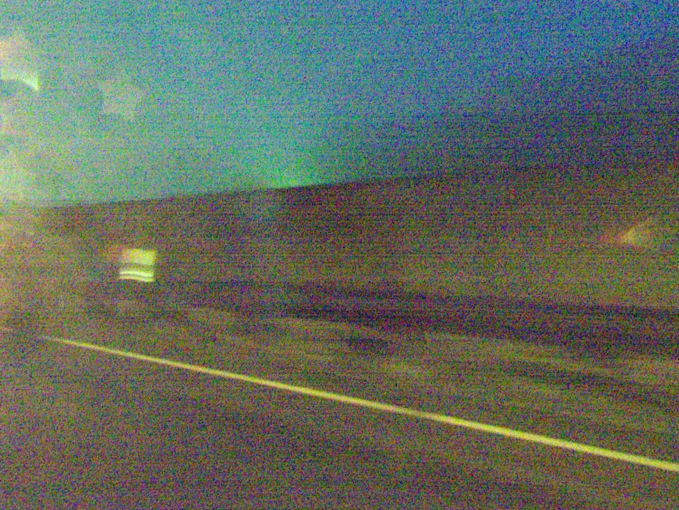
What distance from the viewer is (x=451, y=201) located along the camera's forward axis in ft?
24.7

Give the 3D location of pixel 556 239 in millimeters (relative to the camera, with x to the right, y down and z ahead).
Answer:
(2300, -168, 6805)

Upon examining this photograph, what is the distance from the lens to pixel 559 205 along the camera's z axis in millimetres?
6747

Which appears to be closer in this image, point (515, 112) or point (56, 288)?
point (515, 112)

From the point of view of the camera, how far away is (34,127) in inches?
136

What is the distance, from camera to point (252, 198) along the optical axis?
377 inches

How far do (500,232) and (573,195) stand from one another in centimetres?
90

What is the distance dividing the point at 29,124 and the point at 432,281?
545 centimetres

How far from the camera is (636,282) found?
20.8 feet

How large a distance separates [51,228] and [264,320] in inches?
277

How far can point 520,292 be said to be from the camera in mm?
7067

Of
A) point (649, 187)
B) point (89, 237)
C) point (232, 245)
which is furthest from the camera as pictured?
point (89, 237)

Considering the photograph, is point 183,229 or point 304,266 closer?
point 304,266

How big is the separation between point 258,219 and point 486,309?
394 cm

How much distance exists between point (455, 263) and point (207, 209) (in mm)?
4610

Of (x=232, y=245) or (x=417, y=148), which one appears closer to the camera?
(x=417, y=148)

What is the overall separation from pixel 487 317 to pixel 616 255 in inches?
56.6

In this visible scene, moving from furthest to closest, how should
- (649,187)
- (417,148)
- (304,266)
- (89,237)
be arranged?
(89,237)
(304,266)
(417,148)
(649,187)

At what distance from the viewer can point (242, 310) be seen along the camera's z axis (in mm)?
8152

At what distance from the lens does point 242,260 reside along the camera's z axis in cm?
981

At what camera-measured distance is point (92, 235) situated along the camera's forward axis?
41.5ft

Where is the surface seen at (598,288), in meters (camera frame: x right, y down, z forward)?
(2.63, 0.33, 6.57)

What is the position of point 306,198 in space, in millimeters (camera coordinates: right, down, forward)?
(-473, -789, 8903)
